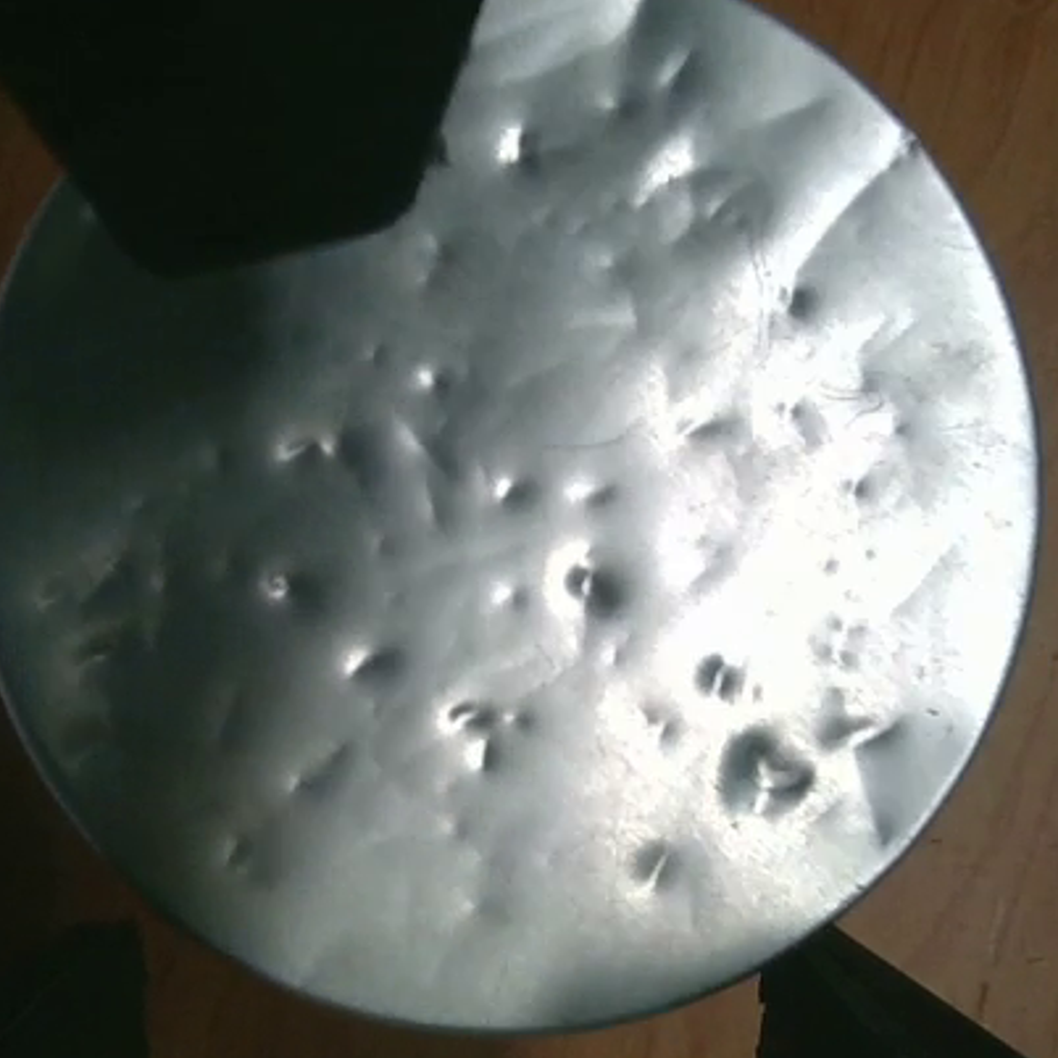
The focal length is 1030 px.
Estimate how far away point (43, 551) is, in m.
0.080
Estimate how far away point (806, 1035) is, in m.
0.084
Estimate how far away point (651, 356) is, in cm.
8.0
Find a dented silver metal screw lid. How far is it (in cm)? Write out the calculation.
Pixel: (511, 535)
Endpoints: (32, 754), (1005, 300)
Apparent size = √((1005 − 32)² + (754 − 300)²) = 1074 px
True size ≈ 8.3 cm
Depth = focal length × true size ÷ apparent size = 1030 × 8.3 ÷ 1074 = 8.0 cm
